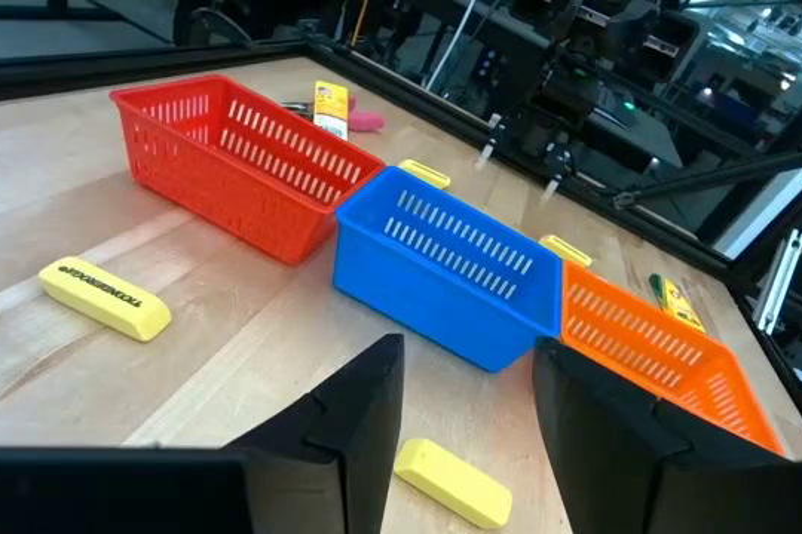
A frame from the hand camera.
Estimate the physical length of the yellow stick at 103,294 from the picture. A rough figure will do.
Roughly 6 cm at its longest.
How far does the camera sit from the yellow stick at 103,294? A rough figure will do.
Roughly 23 cm from the viewpoint.
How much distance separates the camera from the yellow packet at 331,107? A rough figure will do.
I'd estimate 54 cm.
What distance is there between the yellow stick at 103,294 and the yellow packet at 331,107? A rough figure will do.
About 37 cm apart.
